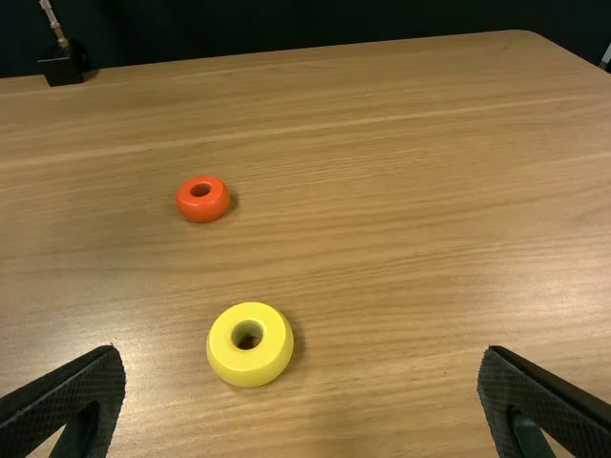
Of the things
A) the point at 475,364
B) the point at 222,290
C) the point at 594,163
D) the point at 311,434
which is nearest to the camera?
the point at 311,434

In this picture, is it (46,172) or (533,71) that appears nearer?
(46,172)

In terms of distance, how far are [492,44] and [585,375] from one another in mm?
520

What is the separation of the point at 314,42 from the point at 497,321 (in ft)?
1.926

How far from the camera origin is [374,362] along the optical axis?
21.3 centimetres

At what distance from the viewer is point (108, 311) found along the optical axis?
24.6cm

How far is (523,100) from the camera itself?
0.428 meters

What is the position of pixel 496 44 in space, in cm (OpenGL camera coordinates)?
(29.9, 28.3, -55.5)

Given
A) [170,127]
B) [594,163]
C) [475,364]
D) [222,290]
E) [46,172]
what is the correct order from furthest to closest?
[170,127]
[46,172]
[594,163]
[222,290]
[475,364]

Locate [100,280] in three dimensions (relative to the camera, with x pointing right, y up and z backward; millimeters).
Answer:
(-143, -36, -265)

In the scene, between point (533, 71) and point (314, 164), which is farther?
point (533, 71)

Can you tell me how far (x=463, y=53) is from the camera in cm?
53.2

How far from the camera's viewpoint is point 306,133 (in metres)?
0.393

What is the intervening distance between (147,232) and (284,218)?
0.362 feet

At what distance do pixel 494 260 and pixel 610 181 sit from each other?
0.516 ft

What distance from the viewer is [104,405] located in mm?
86

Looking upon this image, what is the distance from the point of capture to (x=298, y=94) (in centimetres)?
45.9

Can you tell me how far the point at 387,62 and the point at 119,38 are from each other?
0.454m

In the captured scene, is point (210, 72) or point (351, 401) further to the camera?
point (210, 72)

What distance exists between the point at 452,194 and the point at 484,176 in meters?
0.042

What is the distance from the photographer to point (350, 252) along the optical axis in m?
0.273

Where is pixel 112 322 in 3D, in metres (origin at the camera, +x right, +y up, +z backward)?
(-0.122, -0.060, -0.240)

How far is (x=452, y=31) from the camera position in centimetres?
65.8
